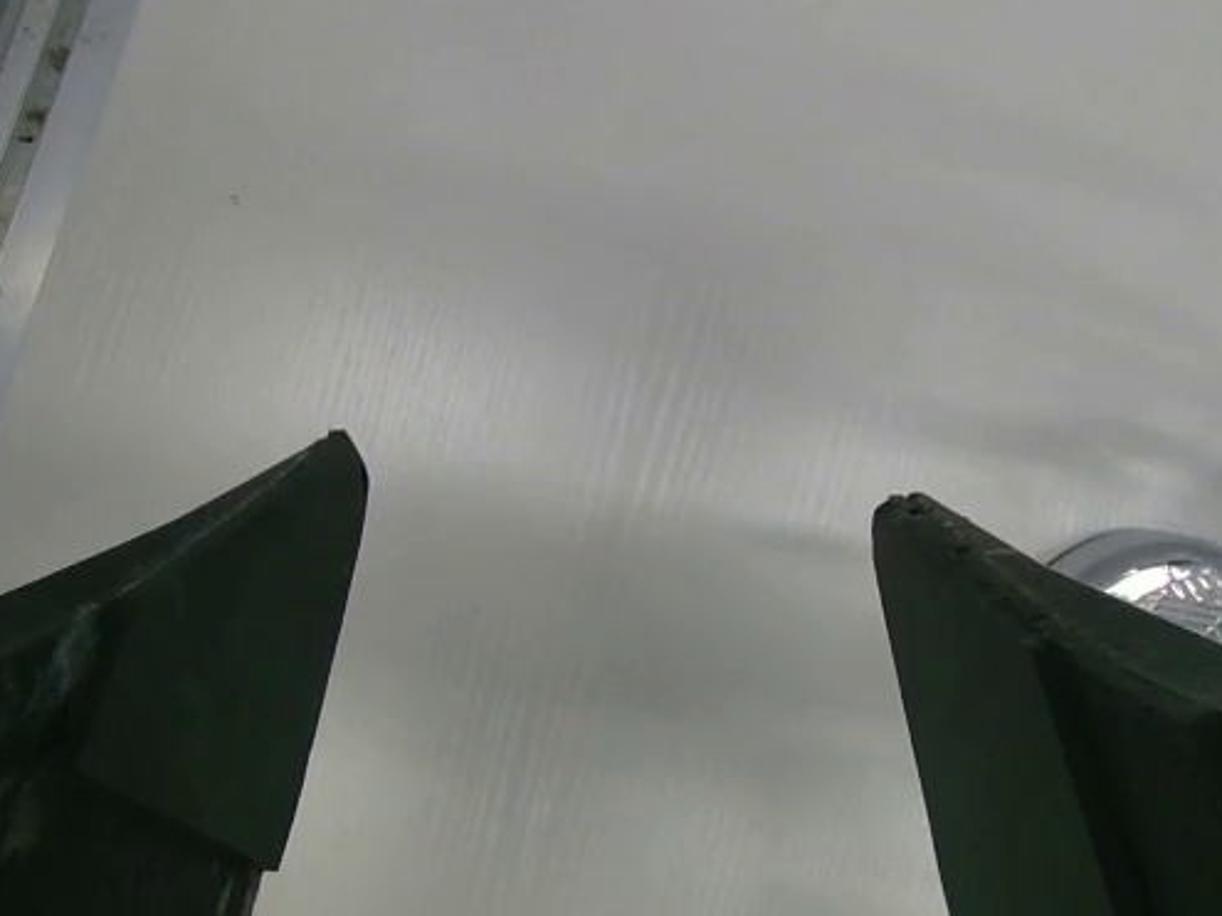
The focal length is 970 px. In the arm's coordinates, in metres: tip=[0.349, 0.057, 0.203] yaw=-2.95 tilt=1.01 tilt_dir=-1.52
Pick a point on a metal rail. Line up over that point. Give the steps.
Metal rail: at (3, 211)
Spot straight below the gripper: (517, 514)
Offset right in the image: about -0.169 m
Offset up in the image: about 0.098 m
Image right, in the arm's axes = (cos(yaw), sin(yaw)) = (cos(-2.95), sin(-2.95)) = (-0.982, -0.190)
Image up, in the arm's axes = (-sin(yaw), cos(yaw)) = (0.190, -0.982)
Move = offset right * image right + offset up * image up = -0.169 * (-0.982, -0.190) + 0.098 * (0.190, -0.982) = (0.185, -0.064) m
Goal = tip + move = (0.349, 0.057) + (0.185, -0.064) = (0.534, -0.007) m
Length of the move = sqrt(0.185^2 + (-0.064)^2) = 0.196 m
Already lined up (within 0.02 m)? 0.196 >= 0.02, so no
